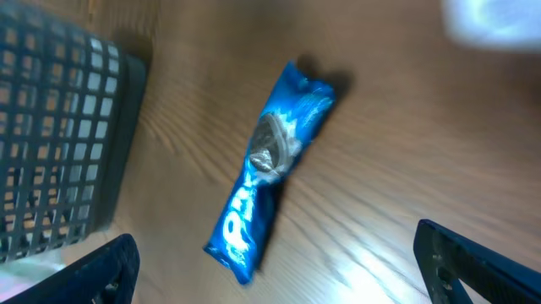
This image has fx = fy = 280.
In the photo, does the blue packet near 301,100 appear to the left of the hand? no
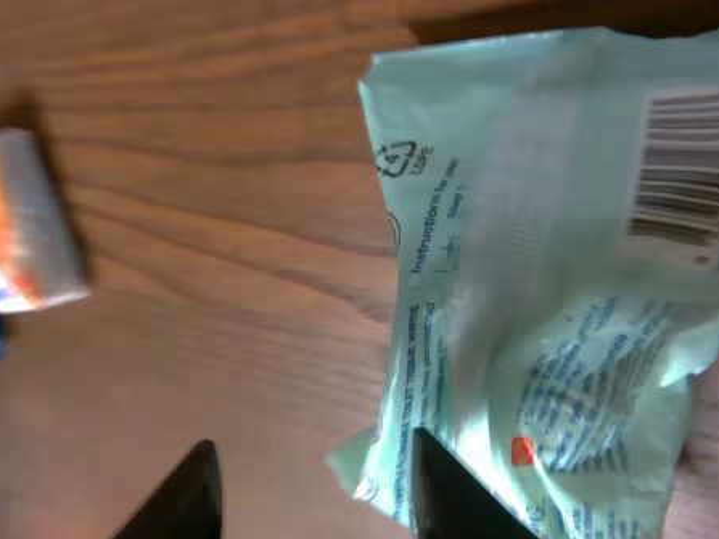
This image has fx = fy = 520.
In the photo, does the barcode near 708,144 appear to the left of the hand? no
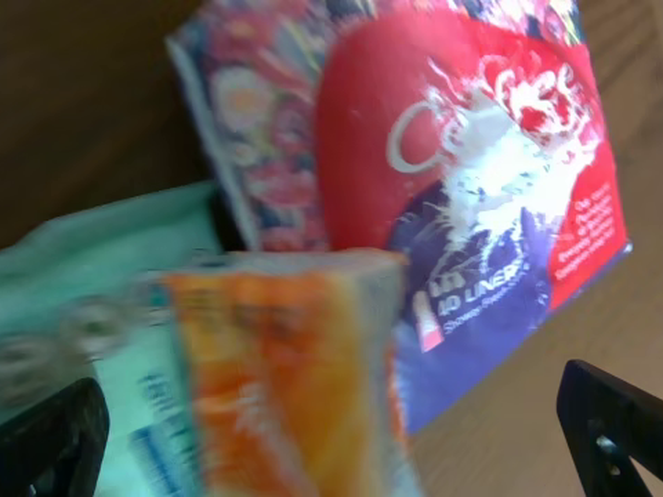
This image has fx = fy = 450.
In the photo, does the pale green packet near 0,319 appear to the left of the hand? yes
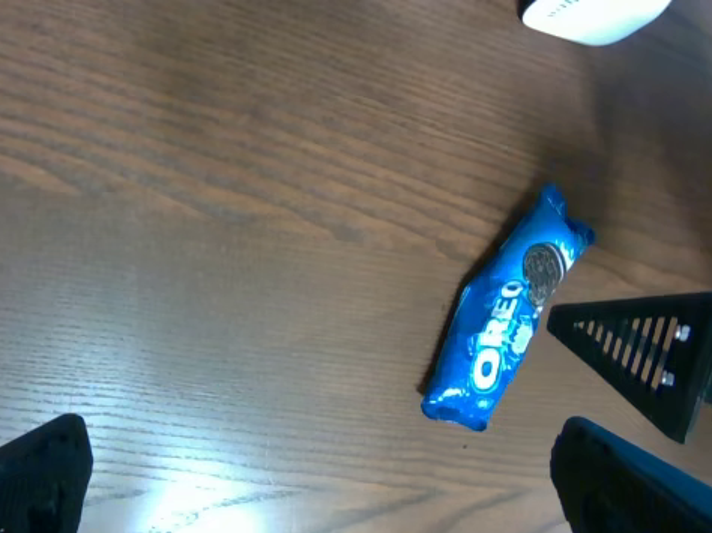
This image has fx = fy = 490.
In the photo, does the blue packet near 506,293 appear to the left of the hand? no
